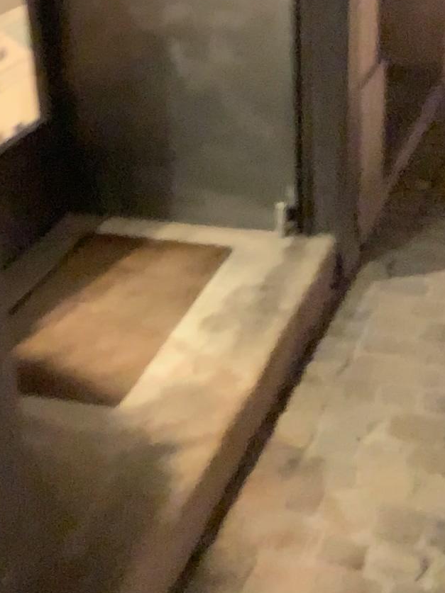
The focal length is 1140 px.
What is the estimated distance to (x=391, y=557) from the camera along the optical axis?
197 cm

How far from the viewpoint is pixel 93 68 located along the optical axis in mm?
2771

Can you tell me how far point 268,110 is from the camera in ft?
8.82

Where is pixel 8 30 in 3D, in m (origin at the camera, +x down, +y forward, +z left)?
(-0.65, 2.74, 0.52)

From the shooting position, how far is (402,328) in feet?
8.74

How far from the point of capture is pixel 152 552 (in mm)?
1831

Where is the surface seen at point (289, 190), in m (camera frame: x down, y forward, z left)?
(-0.26, 2.77, -0.16)

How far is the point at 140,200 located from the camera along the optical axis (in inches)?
114

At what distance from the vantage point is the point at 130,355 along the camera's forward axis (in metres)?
2.34

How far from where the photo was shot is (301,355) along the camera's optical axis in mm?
2550

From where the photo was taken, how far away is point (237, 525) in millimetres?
2050
